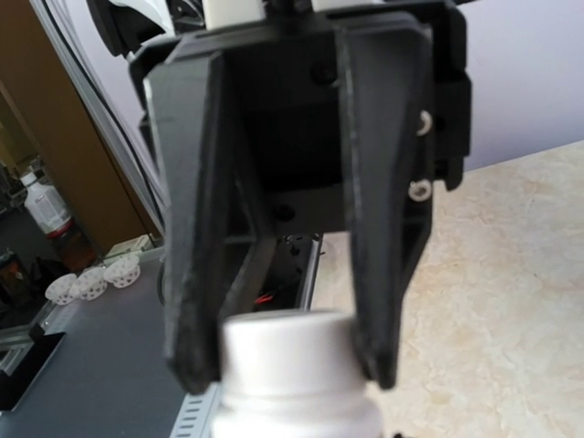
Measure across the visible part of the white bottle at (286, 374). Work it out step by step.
Actual size ≈ 2.5 cm
Edges: (222, 374), (362, 374)
Apparent size = 362 - 222 = 140 px
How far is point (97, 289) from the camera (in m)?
0.799
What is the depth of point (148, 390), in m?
0.530
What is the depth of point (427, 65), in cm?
9.8
